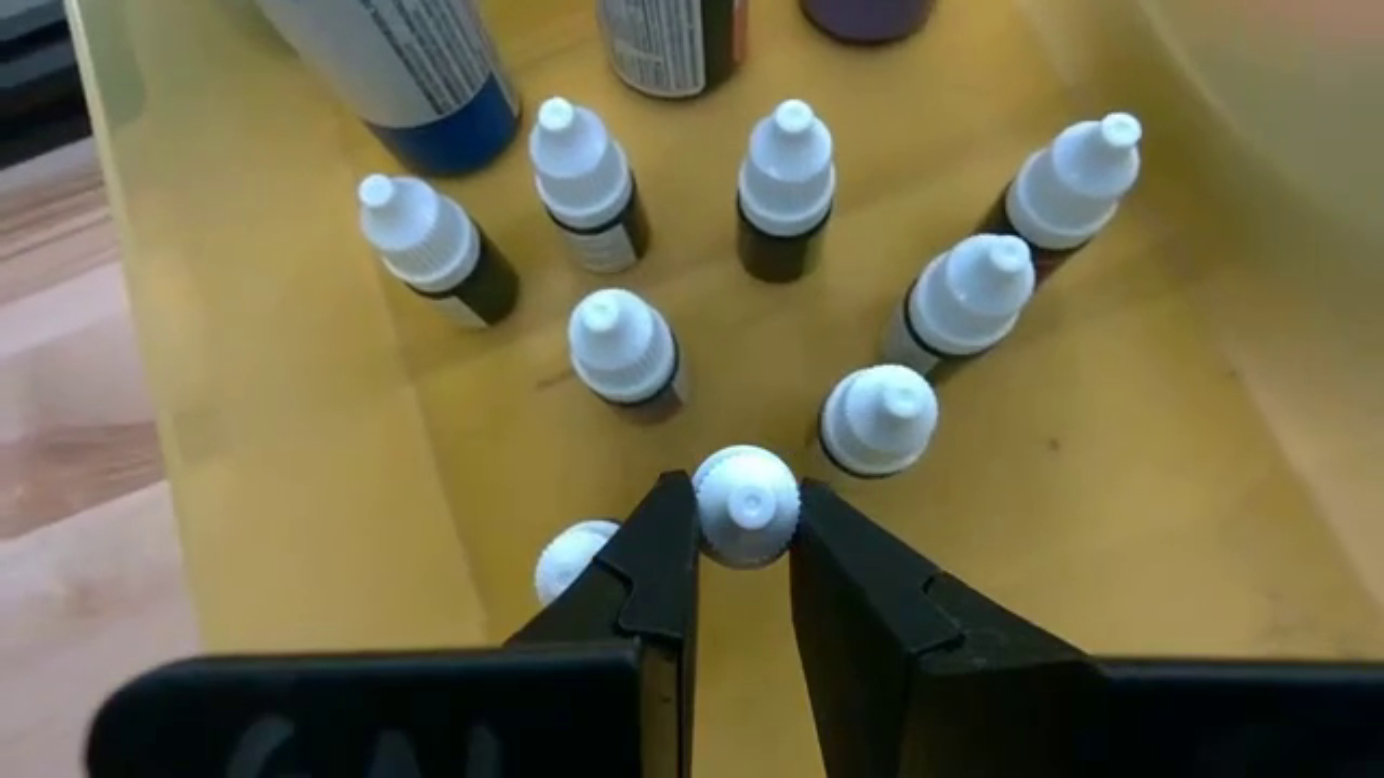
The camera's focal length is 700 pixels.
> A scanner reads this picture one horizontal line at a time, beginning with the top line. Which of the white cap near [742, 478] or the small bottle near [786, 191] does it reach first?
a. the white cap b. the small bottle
b. the small bottle
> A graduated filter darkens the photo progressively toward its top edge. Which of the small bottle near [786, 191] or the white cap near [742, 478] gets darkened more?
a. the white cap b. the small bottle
b. the small bottle
